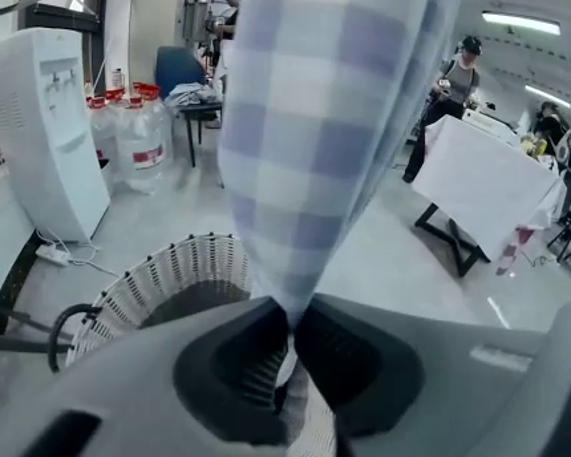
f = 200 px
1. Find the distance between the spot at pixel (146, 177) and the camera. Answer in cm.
98.0 cm.
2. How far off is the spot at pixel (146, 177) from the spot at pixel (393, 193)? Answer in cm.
186.9 cm.
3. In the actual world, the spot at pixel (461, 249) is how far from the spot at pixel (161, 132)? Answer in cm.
205.0 cm.
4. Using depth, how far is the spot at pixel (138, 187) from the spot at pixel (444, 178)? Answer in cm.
174.2 cm.
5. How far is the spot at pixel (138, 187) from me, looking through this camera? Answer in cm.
99.9 cm.
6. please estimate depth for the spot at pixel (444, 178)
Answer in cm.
92.3 cm.
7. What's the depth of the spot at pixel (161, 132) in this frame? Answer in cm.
92.8 cm.
